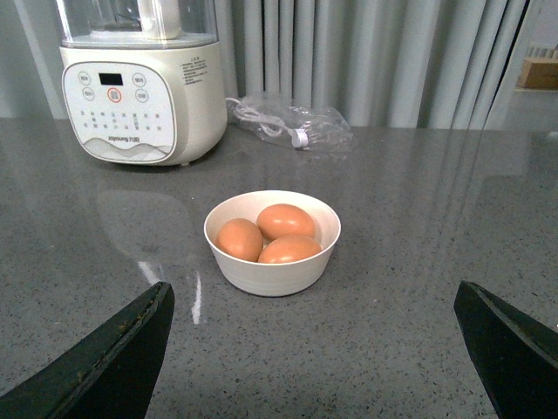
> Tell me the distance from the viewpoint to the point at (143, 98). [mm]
435 mm.
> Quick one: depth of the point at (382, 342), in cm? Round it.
25 cm.
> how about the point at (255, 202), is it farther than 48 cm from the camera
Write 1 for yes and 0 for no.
0
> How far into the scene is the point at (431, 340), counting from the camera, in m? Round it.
0.25 m.
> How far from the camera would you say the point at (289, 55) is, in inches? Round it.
26 in.
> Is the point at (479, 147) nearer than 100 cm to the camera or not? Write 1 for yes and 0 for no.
1
